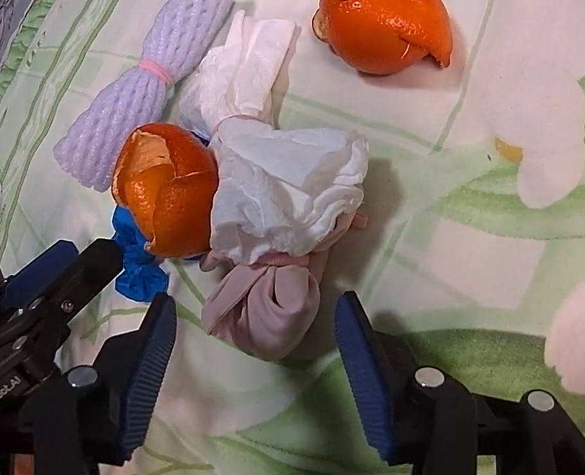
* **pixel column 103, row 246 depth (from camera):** 0.16 m
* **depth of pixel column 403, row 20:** 0.13 m
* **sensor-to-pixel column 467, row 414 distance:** 0.07 m
